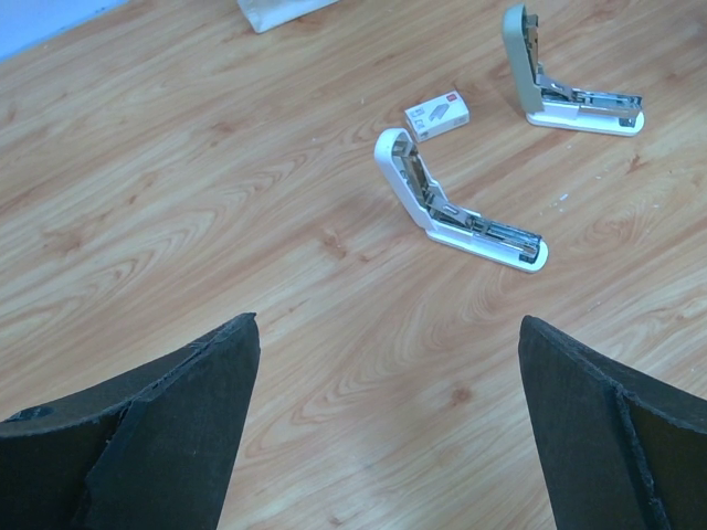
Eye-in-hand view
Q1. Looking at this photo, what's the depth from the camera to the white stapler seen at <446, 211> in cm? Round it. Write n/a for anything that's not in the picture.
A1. Its depth is about 38 centimetres.

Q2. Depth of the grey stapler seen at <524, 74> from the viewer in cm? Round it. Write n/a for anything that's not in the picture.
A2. Somewhere near 39 centimetres.

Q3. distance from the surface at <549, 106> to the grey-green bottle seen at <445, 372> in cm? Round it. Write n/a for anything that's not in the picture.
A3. n/a

